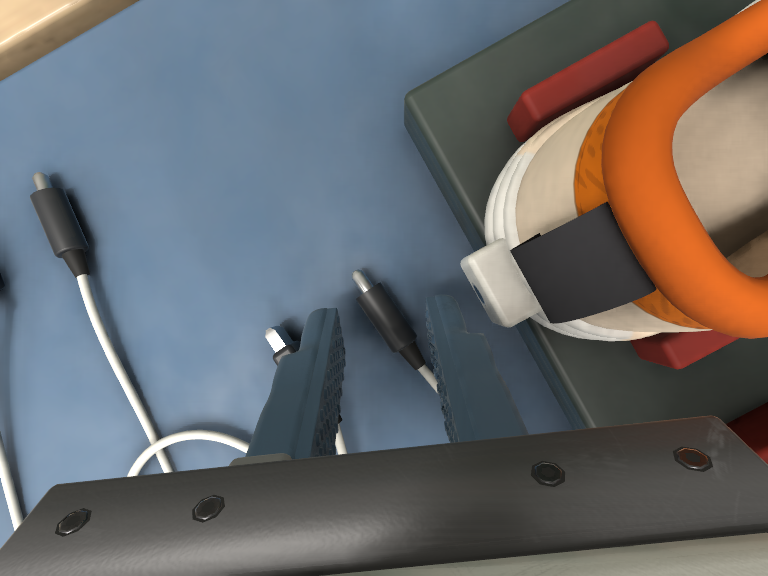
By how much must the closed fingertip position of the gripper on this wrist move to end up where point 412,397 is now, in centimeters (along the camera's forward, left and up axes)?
(2.2, -1.1, -3.1)

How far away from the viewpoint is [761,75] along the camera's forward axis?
137 millimetres

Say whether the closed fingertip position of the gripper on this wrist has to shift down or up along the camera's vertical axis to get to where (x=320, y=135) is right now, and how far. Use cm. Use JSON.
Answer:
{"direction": "up", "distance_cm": 7.6}

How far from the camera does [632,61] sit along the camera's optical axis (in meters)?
0.13

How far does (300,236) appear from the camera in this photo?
18.7 centimetres

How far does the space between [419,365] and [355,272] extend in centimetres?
4.4

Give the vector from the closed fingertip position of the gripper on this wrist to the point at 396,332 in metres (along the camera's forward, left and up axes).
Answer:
(0.010, -0.005, -0.003)

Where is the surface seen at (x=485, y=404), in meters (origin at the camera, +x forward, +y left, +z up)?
(0.101, -0.022, -0.026)

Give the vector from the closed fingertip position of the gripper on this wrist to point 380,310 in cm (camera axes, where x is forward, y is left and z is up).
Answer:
(1.1, 0.1, 0.5)

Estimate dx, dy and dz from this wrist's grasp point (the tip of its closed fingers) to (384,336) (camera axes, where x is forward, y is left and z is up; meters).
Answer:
(0.013, 0.000, -0.005)

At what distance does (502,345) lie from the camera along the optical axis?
0.18 metres

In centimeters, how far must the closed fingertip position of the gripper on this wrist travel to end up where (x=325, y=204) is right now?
5.8

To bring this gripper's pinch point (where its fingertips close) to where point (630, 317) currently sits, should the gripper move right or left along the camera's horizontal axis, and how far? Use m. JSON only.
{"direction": "right", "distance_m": 0.053}

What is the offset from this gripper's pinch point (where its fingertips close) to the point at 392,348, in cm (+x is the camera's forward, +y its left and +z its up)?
(1.3, -0.3, -1.0)

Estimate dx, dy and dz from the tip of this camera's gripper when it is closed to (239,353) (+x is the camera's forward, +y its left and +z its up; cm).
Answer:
(2.4, 5.9, -1.3)

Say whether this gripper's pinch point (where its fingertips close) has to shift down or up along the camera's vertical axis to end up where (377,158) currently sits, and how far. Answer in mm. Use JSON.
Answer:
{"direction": "up", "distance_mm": 66}

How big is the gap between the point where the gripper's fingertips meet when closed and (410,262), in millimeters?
34

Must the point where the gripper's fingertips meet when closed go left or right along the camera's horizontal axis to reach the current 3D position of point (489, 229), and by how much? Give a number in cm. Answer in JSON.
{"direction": "right", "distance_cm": 3.2}
